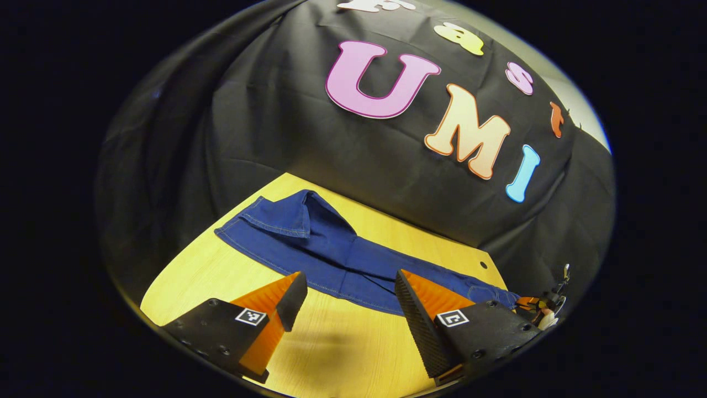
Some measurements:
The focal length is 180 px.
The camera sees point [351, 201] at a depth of 26.7 inches.
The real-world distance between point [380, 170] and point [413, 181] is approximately 4.7 inches.
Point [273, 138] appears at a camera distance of 22.3 inches.
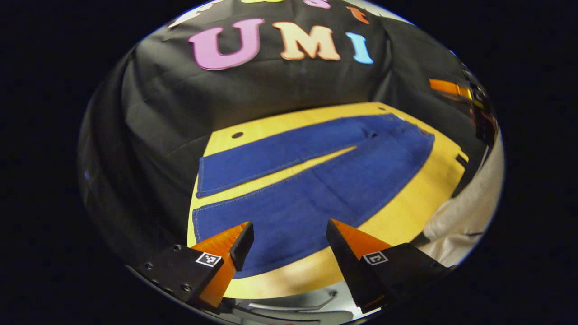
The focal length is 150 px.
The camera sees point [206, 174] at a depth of 15.2 inches.
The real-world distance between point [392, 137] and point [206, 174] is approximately 25.3 inches.
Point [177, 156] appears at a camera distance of 26.1 inches.
